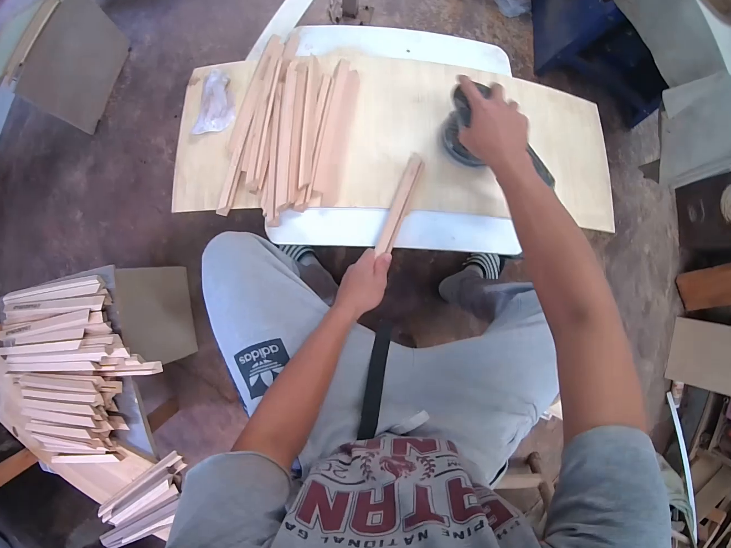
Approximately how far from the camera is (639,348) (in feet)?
3.804

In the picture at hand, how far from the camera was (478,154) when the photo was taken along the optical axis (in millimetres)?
430

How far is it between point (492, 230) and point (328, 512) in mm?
556

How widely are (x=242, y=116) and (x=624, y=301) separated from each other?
4.926ft

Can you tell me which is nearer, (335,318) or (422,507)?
(422,507)

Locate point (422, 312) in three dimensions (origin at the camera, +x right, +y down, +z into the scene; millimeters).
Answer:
(173, 116, 1019)

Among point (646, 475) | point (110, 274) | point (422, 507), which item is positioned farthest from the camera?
point (110, 274)

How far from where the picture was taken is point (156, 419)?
989mm

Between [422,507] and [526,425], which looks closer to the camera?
[422,507]

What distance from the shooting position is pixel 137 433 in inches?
20.79

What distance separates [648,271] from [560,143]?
1019 millimetres

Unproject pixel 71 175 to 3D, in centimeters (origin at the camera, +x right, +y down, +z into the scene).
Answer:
(-121.3, -44.4, 97.5)

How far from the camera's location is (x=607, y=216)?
2.077 ft

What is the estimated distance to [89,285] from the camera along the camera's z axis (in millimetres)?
508

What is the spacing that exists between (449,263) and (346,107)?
0.619 m

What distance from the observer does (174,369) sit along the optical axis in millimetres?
1012

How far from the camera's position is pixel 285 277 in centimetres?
51.9

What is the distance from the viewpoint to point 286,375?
415mm

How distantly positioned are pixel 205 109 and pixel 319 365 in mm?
525

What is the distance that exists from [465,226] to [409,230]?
0.114 metres

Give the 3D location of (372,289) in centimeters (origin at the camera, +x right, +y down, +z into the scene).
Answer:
(1.1, 2.3, 52.6)

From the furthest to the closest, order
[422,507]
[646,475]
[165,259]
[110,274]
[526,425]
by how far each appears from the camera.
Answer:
1. [165,259]
2. [110,274]
3. [526,425]
4. [422,507]
5. [646,475]

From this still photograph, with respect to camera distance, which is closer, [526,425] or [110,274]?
[526,425]
